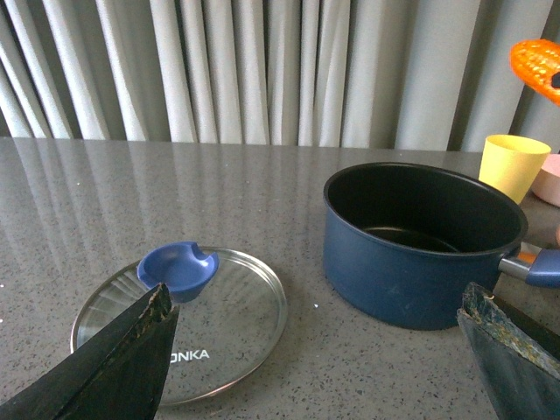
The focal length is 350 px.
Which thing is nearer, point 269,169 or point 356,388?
point 356,388

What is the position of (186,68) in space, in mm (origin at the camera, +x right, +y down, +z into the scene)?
(-170, -268, 636)

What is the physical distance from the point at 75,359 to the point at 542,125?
2.647 ft

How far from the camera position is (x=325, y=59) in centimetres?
60.3

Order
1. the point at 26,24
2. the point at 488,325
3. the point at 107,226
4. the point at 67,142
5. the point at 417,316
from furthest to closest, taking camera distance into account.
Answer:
1. the point at 67,142
2. the point at 26,24
3. the point at 107,226
4. the point at 417,316
5. the point at 488,325

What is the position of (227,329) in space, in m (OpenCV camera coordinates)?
(-0.043, 0.093, 0.284)

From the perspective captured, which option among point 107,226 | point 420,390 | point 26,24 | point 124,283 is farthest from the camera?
point 26,24

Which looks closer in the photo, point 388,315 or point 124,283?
point 388,315

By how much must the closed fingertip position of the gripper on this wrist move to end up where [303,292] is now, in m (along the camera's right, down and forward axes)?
(0.013, 0.051, 0.225)

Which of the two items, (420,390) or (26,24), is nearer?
(420,390)

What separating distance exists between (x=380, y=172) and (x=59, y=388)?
36.6cm

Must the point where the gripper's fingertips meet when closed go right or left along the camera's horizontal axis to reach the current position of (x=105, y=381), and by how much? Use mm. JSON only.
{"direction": "left", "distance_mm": 43}

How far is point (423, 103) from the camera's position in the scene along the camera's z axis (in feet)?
2.106

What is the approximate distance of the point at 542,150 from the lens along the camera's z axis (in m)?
0.455

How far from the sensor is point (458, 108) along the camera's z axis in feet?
2.182

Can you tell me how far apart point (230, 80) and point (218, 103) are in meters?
0.051

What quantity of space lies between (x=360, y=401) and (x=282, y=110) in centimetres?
53.3

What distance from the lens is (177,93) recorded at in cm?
64.8

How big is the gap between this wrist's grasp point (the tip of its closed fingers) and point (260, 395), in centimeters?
17.0

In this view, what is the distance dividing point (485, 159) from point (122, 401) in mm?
528

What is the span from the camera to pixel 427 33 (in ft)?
1.918

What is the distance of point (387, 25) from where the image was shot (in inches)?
22.73

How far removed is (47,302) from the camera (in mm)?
308

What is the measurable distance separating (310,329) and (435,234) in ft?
0.656

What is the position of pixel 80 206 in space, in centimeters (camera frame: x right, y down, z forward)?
(-26.9, -1.2, 46.9)

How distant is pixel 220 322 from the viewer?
0.291m

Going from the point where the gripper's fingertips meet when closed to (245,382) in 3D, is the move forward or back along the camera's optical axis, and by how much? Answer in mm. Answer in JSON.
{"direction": "forward", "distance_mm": 143}
